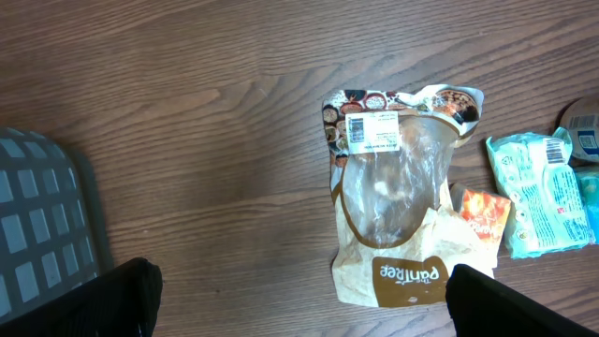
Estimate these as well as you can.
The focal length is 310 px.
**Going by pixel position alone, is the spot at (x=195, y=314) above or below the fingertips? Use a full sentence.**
In the shot, the spot at (x=195, y=314) is below the fingertips.

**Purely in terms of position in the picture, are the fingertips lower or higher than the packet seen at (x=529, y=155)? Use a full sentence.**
In the picture, the fingertips appear lower than the packet seen at (x=529, y=155).

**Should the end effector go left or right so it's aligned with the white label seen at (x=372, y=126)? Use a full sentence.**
Aligning the TCP with the white label seen at (x=372, y=126) requires a shift to the right.

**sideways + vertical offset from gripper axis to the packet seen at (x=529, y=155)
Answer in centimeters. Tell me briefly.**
You'd move 22.6 centimeters right and 4.6 centimeters down.

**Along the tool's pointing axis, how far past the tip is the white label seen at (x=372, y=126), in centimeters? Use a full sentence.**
The forward offset of the white label seen at (x=372, y=126) from the gripper's fingertips along the tool axis is 20.4 centimeters.

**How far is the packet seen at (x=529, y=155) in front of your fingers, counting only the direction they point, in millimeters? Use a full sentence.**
Along where the gripper points, the separation between its tips and the packet seen at (x=529, y=155) is 202 millimeters.

